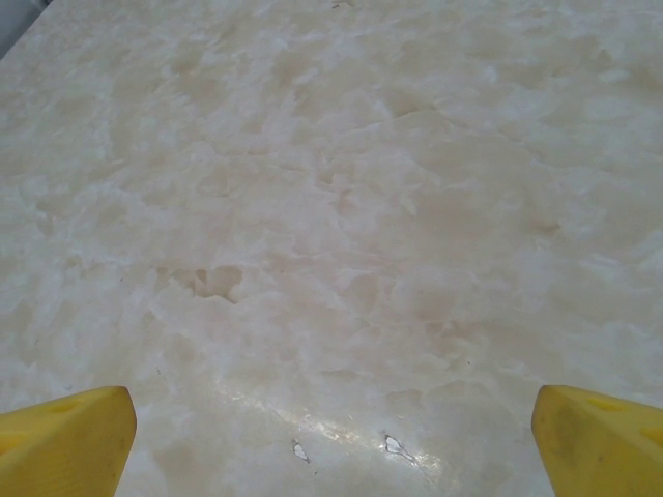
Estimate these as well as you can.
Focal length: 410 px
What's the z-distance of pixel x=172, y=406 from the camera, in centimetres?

The depth is 25.6 centimetres.

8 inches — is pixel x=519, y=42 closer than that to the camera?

No.

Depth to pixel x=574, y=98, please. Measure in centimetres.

27.9 centimetres.

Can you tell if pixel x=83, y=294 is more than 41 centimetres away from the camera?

No.

